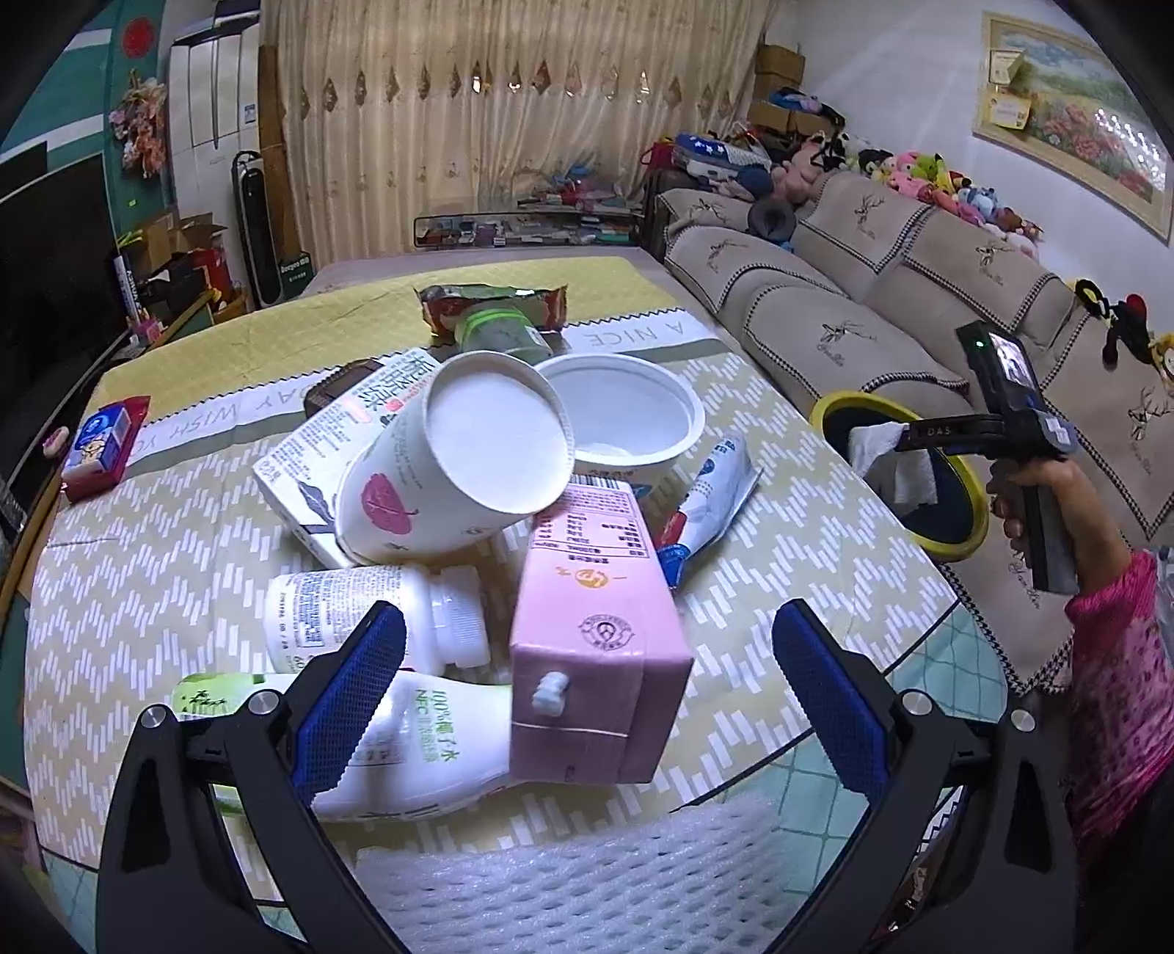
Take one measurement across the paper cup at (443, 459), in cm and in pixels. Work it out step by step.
Real size ~ 4.7 cm
Edge pixels: (413, 397), (482, 538)
Size in pixels = sqrt((482 - 413)**2 + (538 - 397)**2) = 157 px
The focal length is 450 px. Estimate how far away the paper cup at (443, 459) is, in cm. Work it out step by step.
Depth = focal length * real size / size in pixels = 450 * 4.7 / 157 = 13.5 cm
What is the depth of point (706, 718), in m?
0.166
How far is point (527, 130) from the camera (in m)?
2.077
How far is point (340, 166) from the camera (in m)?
1.862
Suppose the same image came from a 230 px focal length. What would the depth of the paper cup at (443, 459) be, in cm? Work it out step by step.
Depth = focal length * real size / size in pixels = 230 * 4.7 / 157 = 6.9 cm
